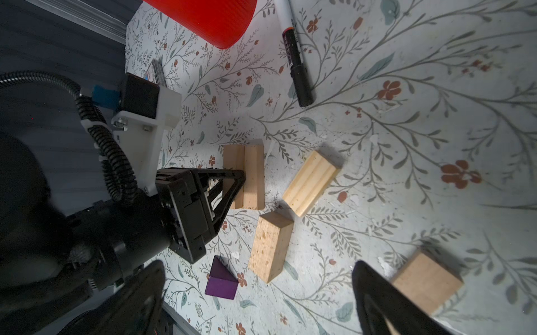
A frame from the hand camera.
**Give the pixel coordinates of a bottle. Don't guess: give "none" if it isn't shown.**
none

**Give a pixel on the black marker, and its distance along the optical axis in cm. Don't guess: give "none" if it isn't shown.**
(296, 58), 19.7 cm

